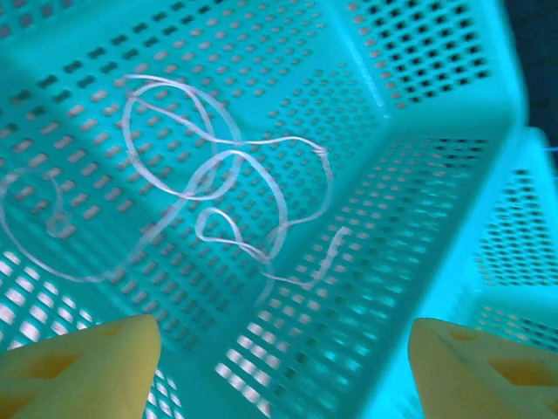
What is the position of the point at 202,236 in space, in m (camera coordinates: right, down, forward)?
(-0.049, 0.018, 0.220)

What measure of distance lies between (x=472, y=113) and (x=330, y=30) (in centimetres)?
13.8

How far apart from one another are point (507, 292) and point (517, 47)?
11.36 inches

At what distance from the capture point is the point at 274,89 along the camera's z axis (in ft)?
0.829

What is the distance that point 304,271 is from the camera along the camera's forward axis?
246 mm

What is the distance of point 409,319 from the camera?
18.5cm

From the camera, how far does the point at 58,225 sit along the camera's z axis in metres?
0.172

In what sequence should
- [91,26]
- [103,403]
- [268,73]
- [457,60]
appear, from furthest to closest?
[457,60] → [268,73] → [91,26] → [103,403]

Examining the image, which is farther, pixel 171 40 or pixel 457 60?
pixel 457 60

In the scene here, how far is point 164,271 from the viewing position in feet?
0.676

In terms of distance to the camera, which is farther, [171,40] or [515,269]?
[515,269]

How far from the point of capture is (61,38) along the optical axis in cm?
16.5

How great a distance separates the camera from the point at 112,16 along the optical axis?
0.181 metres

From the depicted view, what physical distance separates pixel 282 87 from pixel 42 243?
18.5 cm

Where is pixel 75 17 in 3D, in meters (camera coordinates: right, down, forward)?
(-0.101, -0.095, 0.167)

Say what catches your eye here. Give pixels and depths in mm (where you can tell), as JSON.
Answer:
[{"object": "white cable", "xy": [210, 163]}, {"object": "basket", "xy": [418, 105], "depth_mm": 307}]

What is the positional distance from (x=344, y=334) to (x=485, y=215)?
0.128m

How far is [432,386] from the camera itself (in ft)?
0.263
